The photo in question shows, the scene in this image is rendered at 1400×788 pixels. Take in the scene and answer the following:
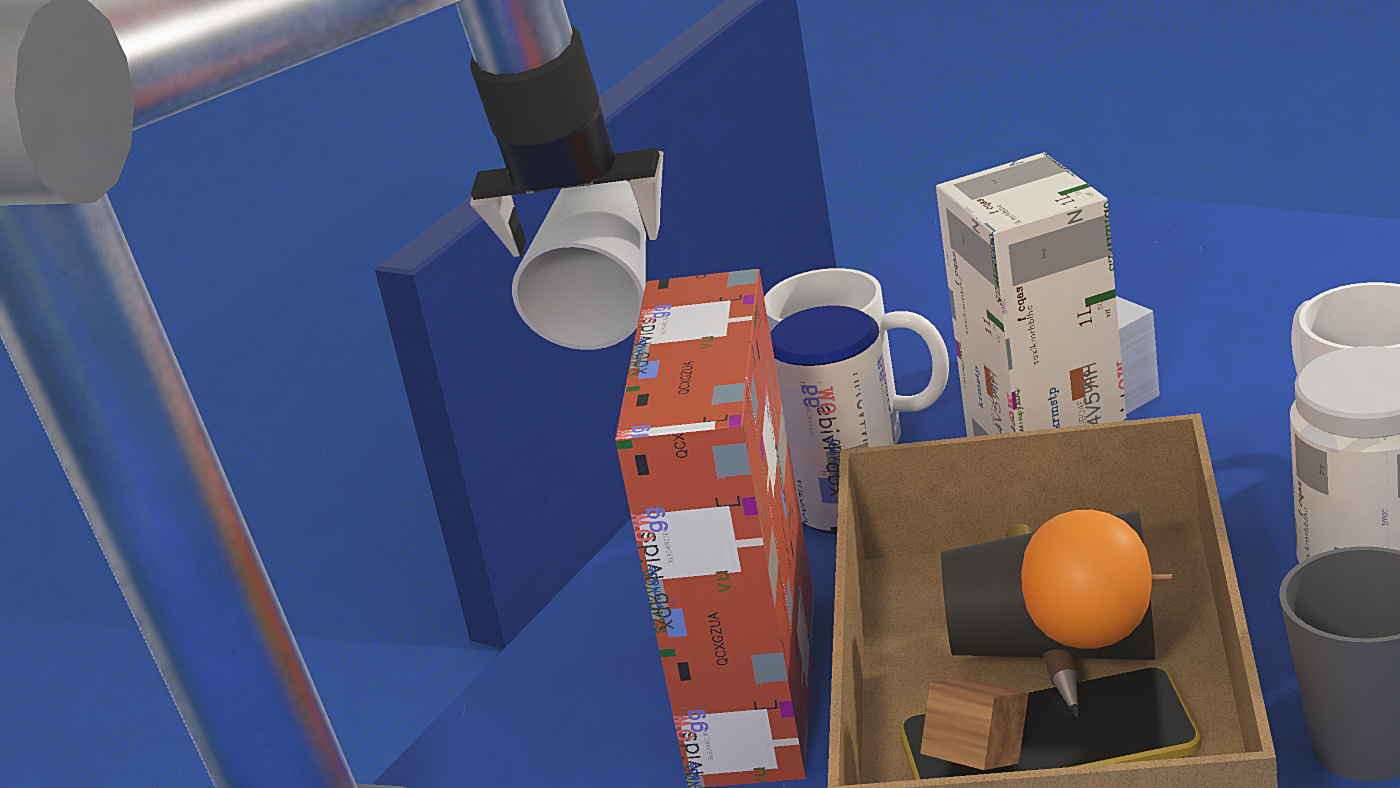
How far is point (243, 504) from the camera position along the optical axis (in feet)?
10.333

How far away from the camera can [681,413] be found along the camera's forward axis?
1122 millimetres

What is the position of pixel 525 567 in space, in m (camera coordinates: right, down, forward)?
(-0.204, 0.202, 2.764)

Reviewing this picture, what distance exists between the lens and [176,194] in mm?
4126

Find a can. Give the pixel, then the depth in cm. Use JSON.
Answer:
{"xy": [829, 400], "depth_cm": 134.8}

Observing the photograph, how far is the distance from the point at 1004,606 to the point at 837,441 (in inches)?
7.33

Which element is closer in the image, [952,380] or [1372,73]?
[952,380]

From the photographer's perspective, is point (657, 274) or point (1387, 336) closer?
point (1387, 336)

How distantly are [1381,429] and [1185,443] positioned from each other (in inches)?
5.14

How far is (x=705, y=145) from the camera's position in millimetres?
2987

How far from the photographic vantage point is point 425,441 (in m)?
2.639

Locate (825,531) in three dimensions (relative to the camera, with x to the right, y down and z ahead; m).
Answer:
(0.074, 0.081, 1.396)

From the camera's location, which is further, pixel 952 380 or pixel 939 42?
pixel 939 42

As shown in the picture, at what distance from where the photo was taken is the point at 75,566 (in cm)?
308.1

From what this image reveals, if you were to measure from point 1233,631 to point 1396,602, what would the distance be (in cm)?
7.9

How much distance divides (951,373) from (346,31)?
0.617 meters

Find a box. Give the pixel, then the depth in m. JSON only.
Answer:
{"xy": [719, 528], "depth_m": 1.133}

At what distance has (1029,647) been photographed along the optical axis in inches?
48.09

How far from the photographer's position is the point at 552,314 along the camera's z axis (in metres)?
1.359
